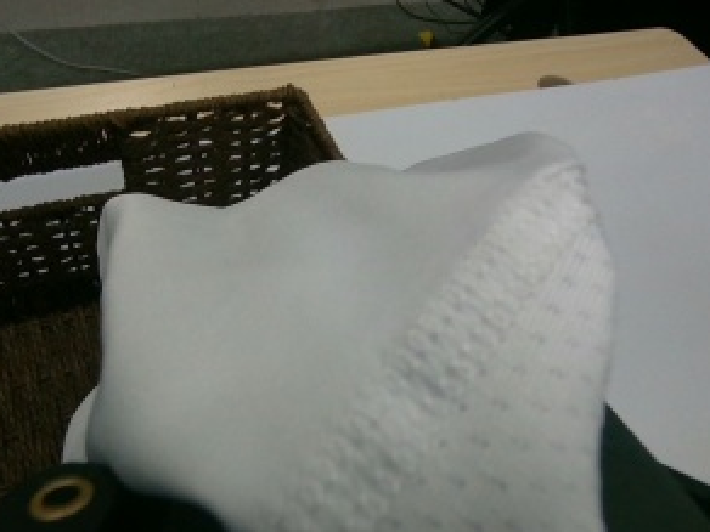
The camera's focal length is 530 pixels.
- depth from camera for the spot at column 268, row 283
In centimeters, please.
- 8.2 cm
- Distance from camera to the spot at column 672, row 484: does it exceed 20 cm? True or false?
- False
- At what distance from the camera does the spot at column 485, row 501 appear? In centimeters, please.
- 6.1 cm
- Measure the straight-line distance from the spot at column 485, row 501 to the spot at column 268, row 283. In centimeters, please.
- 4.3 cm
- Give me the range from the camera to the spot at column 3, row 336. In centimeters, please.
- 28.8 cm
- What's the camera depth reading for the spot at column 567, row 32? In centimeters, please.
- 143.0 cm
- Looking at this photo, is the spot at column 395, row 69 farther from the camera than the spot at column 426, row 266? True or false?
- True
